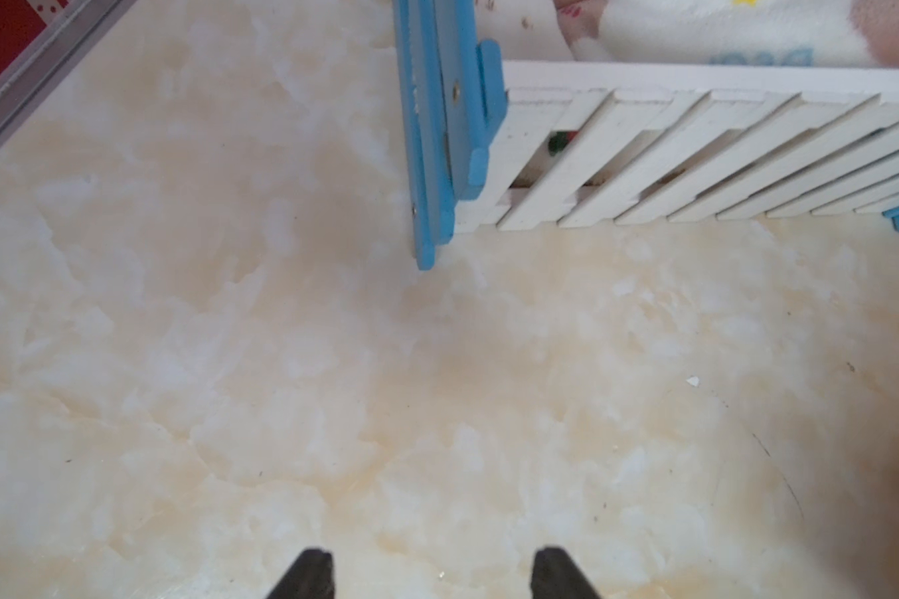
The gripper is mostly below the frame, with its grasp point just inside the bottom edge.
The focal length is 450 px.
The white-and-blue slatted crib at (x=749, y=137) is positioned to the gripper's right.
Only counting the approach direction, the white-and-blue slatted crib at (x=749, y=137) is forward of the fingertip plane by 4 in.
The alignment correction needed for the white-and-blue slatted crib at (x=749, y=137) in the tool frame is 4 in right and 3 in up.
